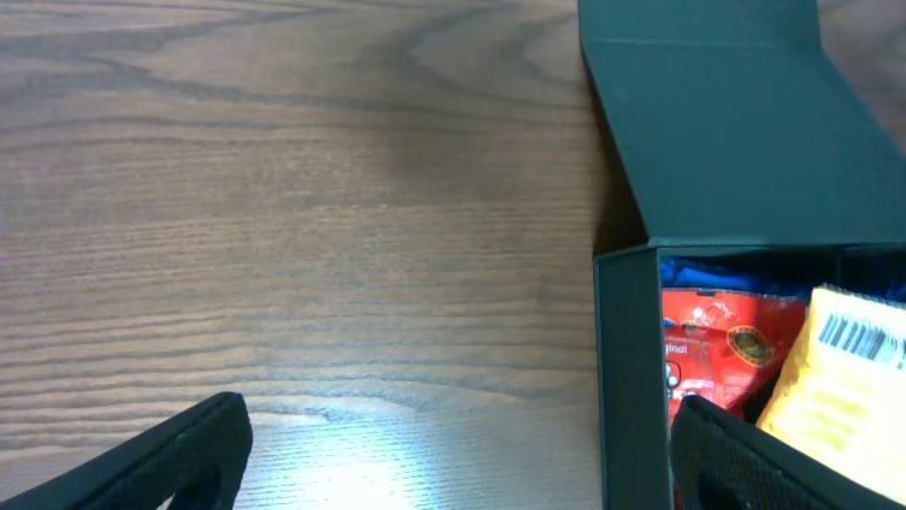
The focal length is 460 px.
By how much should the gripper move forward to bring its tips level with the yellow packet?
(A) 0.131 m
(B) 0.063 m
(A) 0.131 m
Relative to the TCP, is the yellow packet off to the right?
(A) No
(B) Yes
(B) Yes
